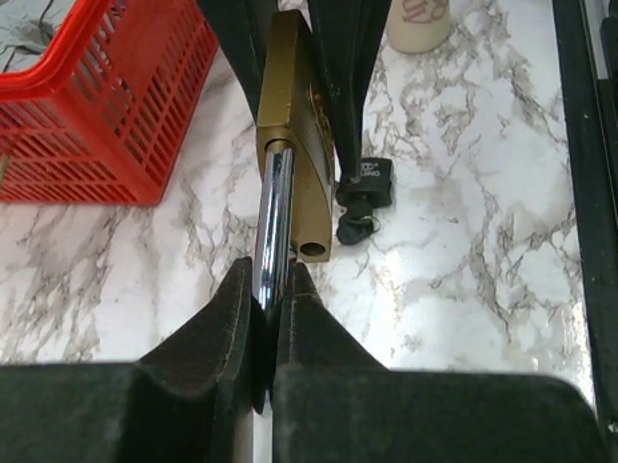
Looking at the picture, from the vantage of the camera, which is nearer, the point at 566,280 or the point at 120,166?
the point at 566,280

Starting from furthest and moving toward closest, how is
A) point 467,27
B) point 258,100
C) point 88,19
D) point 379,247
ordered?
1. point 467,27
2. point 379,247
3. point 88,19
4. point 258,100

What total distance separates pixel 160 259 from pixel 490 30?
0.477 meters

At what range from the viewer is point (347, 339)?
0.301ft

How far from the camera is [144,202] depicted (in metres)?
0.594

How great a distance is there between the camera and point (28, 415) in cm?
3.2

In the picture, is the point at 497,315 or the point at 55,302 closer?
the point at 497,315

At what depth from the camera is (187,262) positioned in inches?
22.10

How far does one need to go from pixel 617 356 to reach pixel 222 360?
0.441 metres

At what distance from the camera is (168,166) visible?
619 millimetres

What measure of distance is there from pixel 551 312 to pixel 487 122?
0.722 ft

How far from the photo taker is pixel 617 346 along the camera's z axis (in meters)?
0.432

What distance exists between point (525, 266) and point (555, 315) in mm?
50

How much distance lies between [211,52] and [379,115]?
270mm

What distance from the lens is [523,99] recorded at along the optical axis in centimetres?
56.8

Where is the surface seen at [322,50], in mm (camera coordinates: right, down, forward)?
(4, -56, 158)

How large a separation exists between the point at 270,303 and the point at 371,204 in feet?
1.413

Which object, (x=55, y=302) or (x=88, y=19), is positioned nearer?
(x=88, y=19)

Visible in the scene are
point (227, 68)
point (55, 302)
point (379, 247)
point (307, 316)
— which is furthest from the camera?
point (227, 68)

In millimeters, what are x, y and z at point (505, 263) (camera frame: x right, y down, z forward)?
(178, 29, 480)

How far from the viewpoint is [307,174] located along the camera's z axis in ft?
0.472

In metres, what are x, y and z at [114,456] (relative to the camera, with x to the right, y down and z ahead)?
(-0.013, 0.015, 0.035)

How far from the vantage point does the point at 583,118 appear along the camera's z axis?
553 mm
